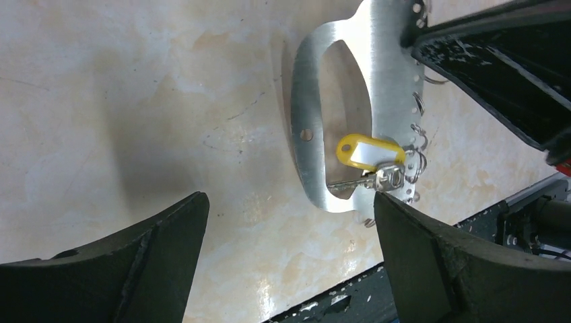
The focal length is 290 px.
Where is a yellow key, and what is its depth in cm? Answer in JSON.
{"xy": [363, 151], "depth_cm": 18.3}
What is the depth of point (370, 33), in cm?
15.9
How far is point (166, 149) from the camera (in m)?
0.147
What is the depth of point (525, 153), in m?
0.371
